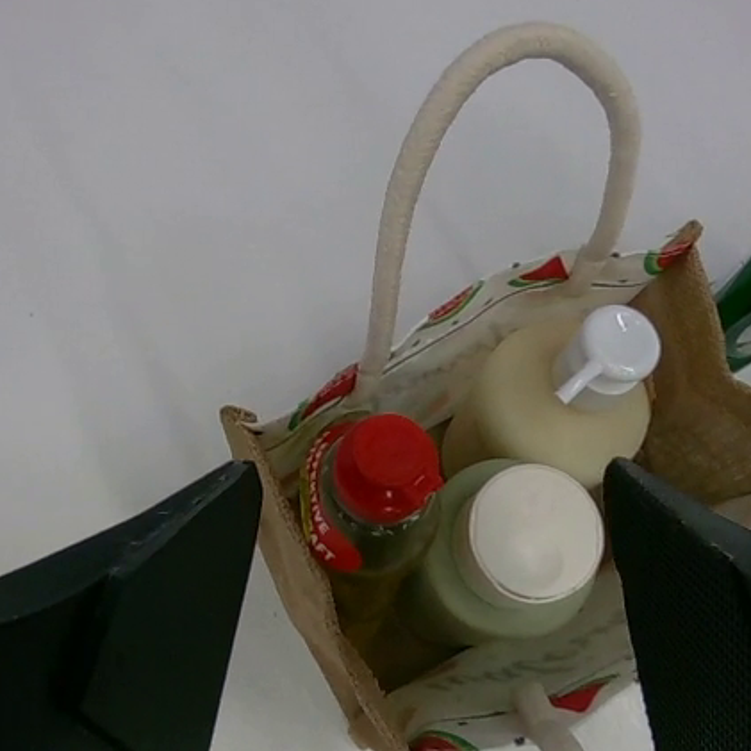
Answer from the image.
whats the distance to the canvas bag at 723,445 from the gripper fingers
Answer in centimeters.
20.9

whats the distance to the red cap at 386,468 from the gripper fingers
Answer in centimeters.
3.9

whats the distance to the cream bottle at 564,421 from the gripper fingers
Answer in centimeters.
14.7

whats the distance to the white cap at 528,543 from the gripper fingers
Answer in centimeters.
9.9

